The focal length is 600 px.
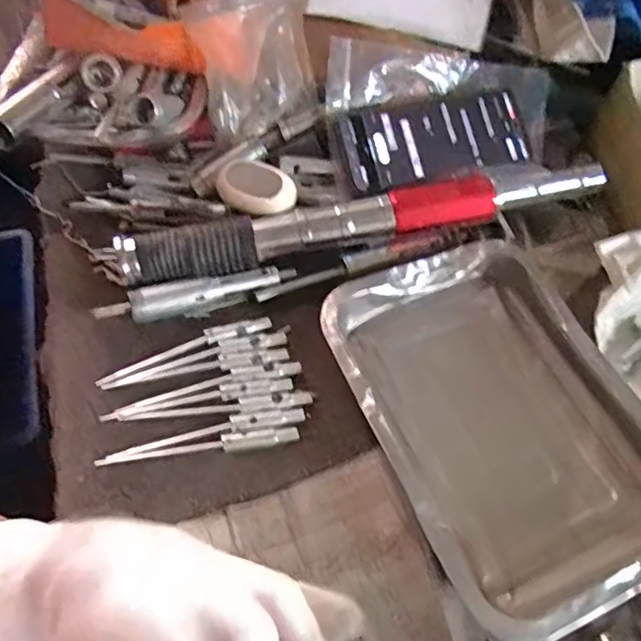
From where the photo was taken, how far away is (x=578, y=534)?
38.4 centimetres

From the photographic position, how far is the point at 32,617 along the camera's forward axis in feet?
0.543

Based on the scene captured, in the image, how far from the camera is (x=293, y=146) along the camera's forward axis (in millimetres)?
523

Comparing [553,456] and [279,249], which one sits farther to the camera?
[279,249]

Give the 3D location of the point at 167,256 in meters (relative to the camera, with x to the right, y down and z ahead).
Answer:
(-0.116, -0.049, 0.452)

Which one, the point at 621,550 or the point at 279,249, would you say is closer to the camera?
the point at 621,550

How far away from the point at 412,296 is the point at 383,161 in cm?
12.0

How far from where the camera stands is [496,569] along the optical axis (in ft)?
1.202

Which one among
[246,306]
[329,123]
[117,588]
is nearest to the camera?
[117,588]

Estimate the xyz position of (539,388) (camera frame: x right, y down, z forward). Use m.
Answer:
(0.163, 0.050, 0.443)

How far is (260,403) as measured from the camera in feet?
1.359

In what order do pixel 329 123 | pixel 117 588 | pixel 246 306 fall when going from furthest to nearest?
pixel 329 123 > pixel 246 306 > pixel 117 588

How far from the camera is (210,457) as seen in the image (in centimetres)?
39.2

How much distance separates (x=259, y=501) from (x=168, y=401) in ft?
0.312

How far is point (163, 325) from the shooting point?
1.474 ft

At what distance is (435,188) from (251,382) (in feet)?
0.708

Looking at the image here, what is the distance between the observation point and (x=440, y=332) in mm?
462

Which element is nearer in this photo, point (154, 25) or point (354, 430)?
point (354, 430)

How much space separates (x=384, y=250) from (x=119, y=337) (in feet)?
0.725

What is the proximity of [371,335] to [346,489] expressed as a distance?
0.118 meters

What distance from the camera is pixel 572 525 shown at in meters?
0.388

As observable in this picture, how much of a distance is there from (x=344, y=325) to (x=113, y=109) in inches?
10.55

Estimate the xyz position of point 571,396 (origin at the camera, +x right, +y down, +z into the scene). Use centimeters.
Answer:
(18.5, 5.6, 43.9)
